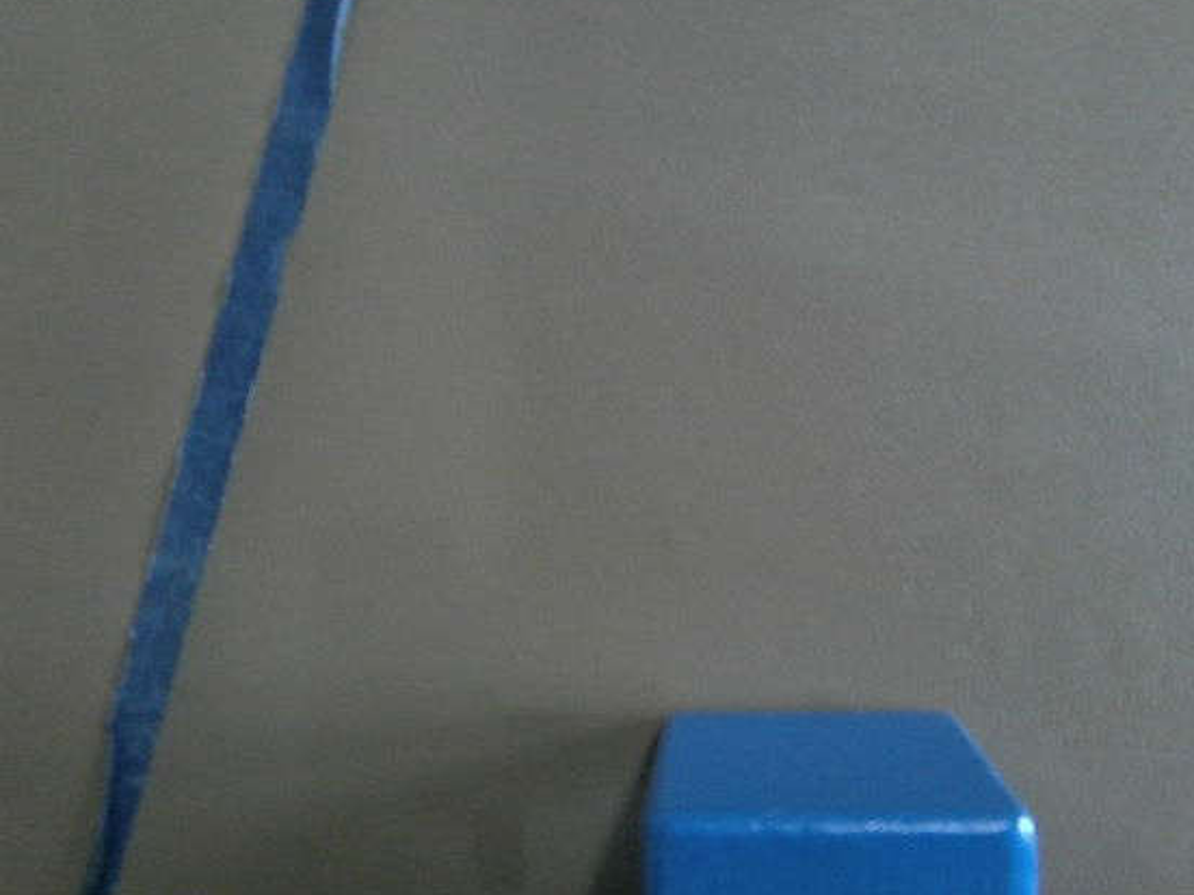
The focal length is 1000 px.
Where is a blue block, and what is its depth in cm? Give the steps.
Position in the image: (857, 839)
Edges: (645, 842), (1035, 842)
Size in pixels = 1035 - 645 = 390 px
Real size ≈ 5.1 cm
Depth = focal length · real size / size in pixels = 1000 · 5.1 / 390 = 13.1 cm
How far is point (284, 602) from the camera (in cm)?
17.9
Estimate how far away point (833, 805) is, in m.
0.136
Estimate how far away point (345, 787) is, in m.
0.179
